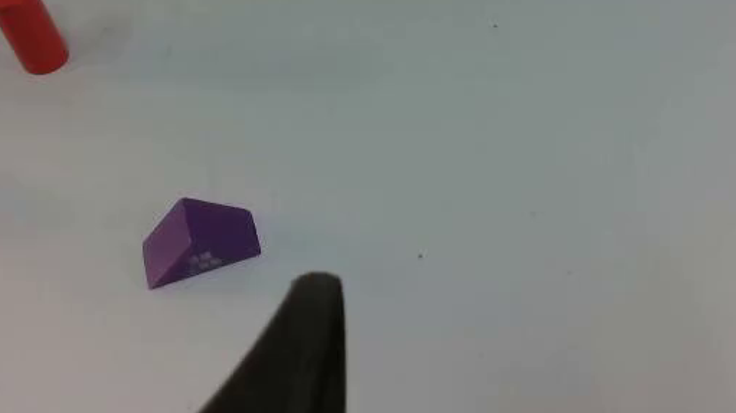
End to end, the purple block @ column 202, row 238 spans about 0.058 metres.
The purple block @ column 202, row 238 is roughly 0.038 metres across.
